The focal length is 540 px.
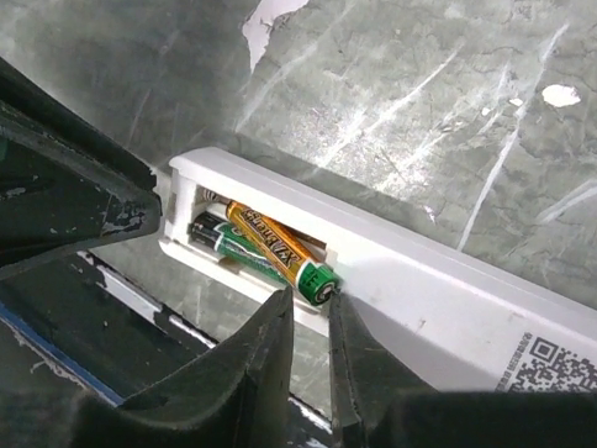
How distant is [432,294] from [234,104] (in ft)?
0.29

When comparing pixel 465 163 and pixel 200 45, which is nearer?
pixel 465 163

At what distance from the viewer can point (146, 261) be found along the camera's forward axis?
0.22m

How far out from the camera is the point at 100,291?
234mm

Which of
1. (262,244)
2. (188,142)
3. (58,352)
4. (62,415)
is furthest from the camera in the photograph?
(58,352)

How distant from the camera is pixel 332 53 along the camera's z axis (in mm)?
154

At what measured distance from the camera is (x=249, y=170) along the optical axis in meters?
0.17

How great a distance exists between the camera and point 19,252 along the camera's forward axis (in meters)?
0.15

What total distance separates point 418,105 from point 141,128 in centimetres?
10.3

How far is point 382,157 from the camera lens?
0.16 m

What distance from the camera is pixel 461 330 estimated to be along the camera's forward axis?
136 millimetres

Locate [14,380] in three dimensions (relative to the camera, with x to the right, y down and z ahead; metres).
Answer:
(-0.144, 0.080, 0.278)

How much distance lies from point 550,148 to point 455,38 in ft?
0.12

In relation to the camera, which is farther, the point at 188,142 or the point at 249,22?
the point at 188,142

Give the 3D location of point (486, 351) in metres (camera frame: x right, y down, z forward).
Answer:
(0.049, 0.033, 0.135)

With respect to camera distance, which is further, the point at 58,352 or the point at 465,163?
the point at 58,352

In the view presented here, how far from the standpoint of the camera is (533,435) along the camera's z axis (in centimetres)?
3.1

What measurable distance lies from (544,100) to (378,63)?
0.04 meters

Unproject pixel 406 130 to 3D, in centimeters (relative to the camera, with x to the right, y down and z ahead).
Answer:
(3.1, -2.6, 15.0)

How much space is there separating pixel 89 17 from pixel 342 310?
0.467 feet

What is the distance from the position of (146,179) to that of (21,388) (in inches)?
6.56

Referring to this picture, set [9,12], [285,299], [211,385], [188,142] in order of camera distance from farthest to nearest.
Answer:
[9,12]
[188,142]
[285,299]
[211,385]

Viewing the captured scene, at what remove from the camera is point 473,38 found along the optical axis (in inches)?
5.31
